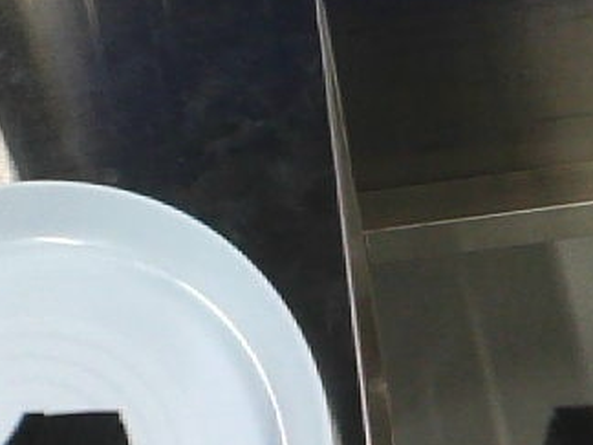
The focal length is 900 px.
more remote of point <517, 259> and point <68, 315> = point <517, 259>
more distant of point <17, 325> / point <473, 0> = point <473, 0>
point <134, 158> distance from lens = 11.8 inches
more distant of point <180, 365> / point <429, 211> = point <429, 211>
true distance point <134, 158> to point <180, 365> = 3.1 inches
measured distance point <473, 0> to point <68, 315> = 27.3 inches
